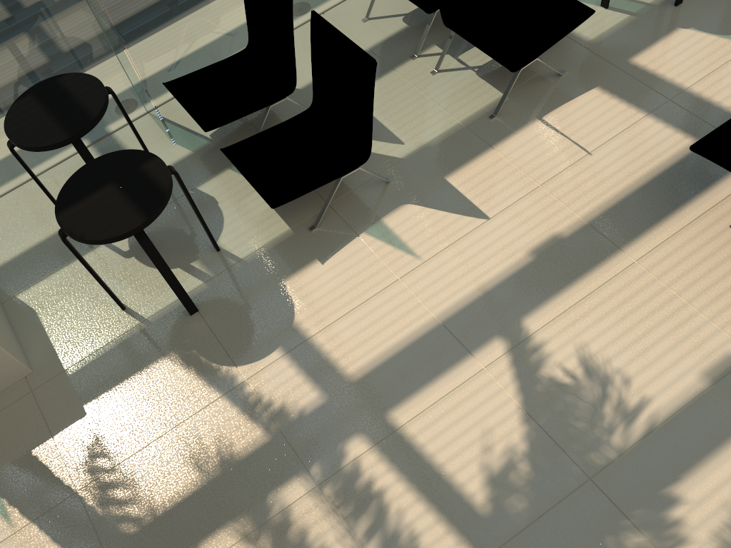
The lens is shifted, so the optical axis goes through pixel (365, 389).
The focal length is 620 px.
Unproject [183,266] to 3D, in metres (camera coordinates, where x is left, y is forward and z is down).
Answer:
(1.23, 4.19, -0.83)

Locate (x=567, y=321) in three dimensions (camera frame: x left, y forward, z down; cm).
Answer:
(-115, 356, -39)

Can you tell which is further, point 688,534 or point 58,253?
point 58,253

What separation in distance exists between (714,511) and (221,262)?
3.22 m

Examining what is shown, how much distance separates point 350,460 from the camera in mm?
3370

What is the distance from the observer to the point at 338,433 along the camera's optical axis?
3455mm

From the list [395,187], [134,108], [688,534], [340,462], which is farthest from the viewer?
[134,108]

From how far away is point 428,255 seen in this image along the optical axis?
3.92 meters

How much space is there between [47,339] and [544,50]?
3829 mm

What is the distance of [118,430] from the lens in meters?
3.68

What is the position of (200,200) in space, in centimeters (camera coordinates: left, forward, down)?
(118, 446, -136)

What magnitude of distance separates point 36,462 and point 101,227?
1.44 meters

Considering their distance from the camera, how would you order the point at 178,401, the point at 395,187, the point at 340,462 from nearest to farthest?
the point at 340,462
the point at 178,401
the point at 395,187

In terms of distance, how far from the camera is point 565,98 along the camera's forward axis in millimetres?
4366

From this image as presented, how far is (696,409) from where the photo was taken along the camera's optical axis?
10.5 ft

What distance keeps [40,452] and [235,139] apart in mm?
2649

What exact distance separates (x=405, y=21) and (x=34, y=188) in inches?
127

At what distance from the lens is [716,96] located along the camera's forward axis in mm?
4158

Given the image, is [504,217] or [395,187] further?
[395,187]

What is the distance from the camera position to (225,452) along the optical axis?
3.51m

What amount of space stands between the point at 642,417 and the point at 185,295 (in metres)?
2.71

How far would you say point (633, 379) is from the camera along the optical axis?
334cm

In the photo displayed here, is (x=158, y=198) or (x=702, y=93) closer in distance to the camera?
(x=158, y=198)
